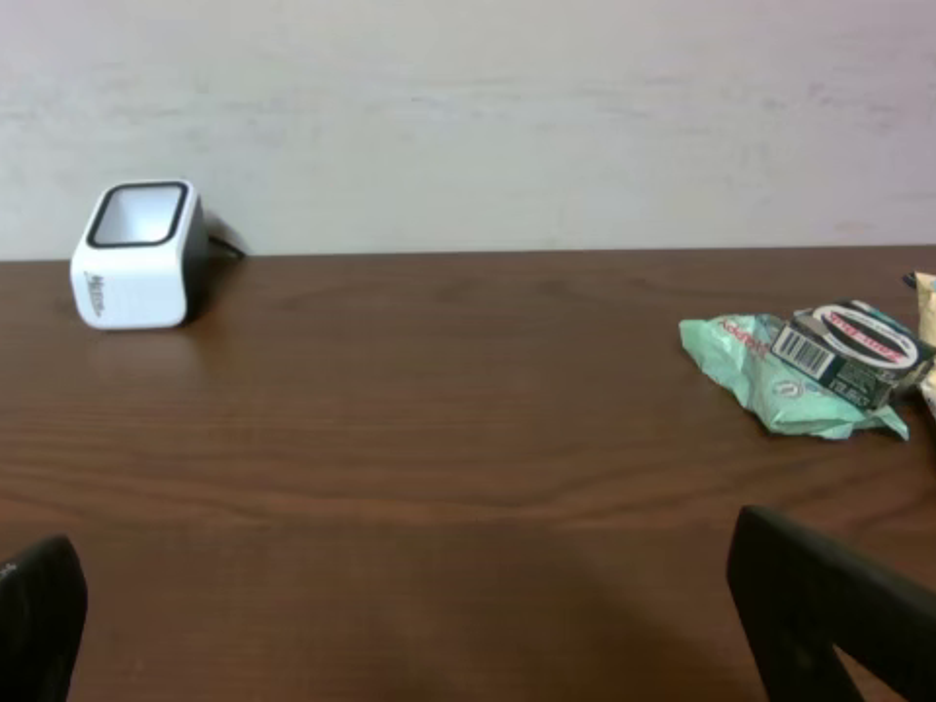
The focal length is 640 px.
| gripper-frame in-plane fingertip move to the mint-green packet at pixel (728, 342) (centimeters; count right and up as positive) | 21.3, -9.2 |
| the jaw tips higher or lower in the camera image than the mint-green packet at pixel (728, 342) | lower |
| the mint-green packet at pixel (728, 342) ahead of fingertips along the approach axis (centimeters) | 29.6 |
